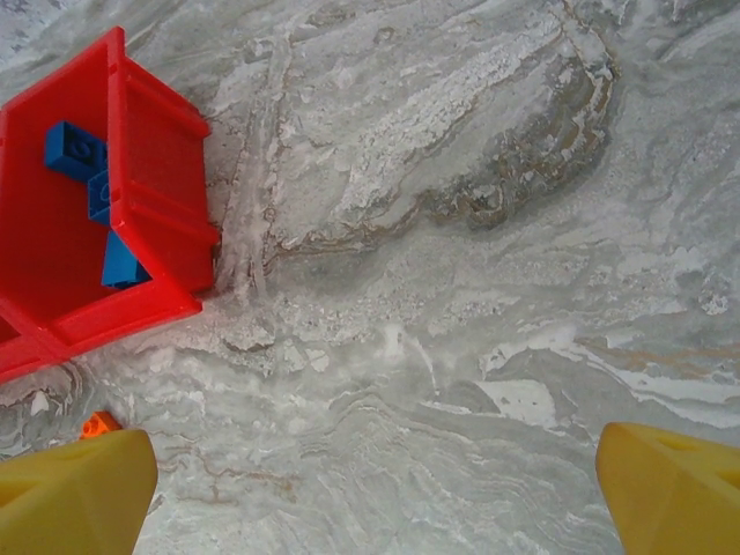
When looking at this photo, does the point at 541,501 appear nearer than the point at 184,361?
Yes

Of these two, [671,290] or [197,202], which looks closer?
[671,290]

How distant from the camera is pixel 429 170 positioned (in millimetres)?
252

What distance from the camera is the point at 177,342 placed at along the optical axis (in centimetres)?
30.4

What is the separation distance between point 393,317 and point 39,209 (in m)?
0.26

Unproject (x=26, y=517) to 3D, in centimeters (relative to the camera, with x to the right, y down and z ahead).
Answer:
(-4.7, 3.3, 6.1)

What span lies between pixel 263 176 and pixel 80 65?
13.3cm

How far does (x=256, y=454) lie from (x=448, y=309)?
0.456 ft

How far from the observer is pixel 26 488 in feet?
0.23

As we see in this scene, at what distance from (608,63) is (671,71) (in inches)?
1.10

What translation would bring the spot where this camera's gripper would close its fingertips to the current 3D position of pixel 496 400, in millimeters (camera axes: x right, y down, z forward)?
(57, 22, 117)

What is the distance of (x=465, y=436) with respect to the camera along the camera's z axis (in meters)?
0.21

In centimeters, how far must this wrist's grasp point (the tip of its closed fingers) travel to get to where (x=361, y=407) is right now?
14.9

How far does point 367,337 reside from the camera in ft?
0.81

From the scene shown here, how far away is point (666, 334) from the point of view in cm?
18.8

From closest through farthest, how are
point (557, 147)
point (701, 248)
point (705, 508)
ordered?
1. point (705, 508)
2. point (701, 248)
3. point (557, 147)

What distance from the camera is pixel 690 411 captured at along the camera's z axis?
0.585 feet

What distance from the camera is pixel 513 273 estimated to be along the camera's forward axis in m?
0.22

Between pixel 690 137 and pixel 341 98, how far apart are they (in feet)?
0.63

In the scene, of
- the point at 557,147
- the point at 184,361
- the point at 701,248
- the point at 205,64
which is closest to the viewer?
the point at 701,248

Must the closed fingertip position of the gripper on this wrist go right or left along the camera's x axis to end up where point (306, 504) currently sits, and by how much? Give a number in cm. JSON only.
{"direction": "left", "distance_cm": 3.5}

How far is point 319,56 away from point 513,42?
13.1 cm

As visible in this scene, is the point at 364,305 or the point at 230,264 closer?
the point at 364,305

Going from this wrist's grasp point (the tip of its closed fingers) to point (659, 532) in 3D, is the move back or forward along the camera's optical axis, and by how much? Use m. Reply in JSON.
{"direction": "back", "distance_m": 0.018}

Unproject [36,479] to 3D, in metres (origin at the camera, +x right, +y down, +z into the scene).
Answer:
(-0.053, 0.032, 0.070)

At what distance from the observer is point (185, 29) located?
1.250ft

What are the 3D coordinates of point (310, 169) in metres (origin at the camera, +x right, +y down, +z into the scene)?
(-0.039, -0.069, 0.289)
